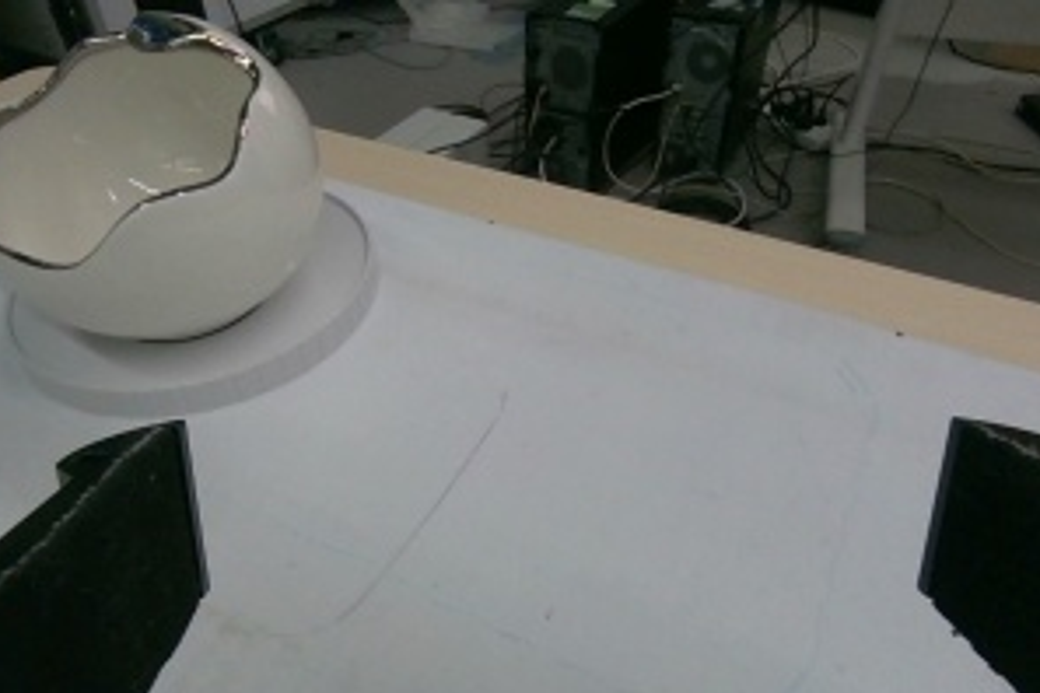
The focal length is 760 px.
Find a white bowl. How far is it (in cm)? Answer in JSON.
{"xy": [148, 169], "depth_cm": 34.7}
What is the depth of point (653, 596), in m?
0.244
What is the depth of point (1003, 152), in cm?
171.6
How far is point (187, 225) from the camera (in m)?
0.260
